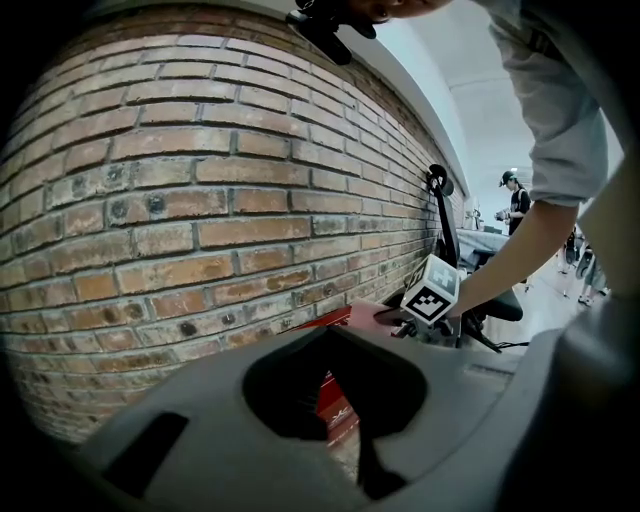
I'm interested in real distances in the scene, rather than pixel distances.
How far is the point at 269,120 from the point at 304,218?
0.235 metres

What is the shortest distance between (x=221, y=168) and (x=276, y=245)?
0.187 metres

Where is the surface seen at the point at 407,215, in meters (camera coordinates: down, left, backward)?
(-0.189, -0.411, -0.657)

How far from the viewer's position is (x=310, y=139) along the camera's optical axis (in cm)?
31.4

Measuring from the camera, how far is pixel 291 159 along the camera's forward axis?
29.8cm

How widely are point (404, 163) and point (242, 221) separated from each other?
723mm

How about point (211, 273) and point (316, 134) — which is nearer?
point (211, 273)

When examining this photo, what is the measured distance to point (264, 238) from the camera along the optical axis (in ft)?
0.980

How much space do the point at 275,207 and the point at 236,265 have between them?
143mm

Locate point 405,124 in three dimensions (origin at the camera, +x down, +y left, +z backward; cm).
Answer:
(-66.6, -42.6, -56.8)

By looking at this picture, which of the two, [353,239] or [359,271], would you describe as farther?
[359,271]

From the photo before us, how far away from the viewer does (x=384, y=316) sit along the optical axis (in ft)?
0.996

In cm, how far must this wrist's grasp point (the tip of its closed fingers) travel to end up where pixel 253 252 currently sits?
23.9

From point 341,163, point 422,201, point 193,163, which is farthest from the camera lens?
point 422,201

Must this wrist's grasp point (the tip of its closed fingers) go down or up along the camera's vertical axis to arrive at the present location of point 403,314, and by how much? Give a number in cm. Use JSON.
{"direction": "down", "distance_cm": 6.3}

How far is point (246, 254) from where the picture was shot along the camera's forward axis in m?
0.282

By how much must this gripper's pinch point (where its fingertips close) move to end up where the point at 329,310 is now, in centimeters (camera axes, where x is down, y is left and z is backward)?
(12.0, -1.5, -33.9)

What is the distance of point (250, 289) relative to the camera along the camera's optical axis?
0.298 m

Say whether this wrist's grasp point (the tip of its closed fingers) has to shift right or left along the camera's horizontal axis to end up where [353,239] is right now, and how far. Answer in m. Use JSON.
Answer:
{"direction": "right", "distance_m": 0.089}

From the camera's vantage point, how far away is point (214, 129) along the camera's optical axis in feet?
0.642

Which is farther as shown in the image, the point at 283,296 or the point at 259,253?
the point at 283,296

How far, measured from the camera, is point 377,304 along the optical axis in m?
0.330

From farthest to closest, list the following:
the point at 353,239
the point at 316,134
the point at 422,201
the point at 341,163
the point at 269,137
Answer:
the point at 422,201
the point at 353,239
the point at 341,163
the point at 316,134
the point at 269,137

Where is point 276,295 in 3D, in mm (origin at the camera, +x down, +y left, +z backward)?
(96, 106, -337)

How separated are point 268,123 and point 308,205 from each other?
0.673 feet

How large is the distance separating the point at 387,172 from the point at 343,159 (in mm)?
238

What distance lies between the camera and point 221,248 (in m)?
0.252
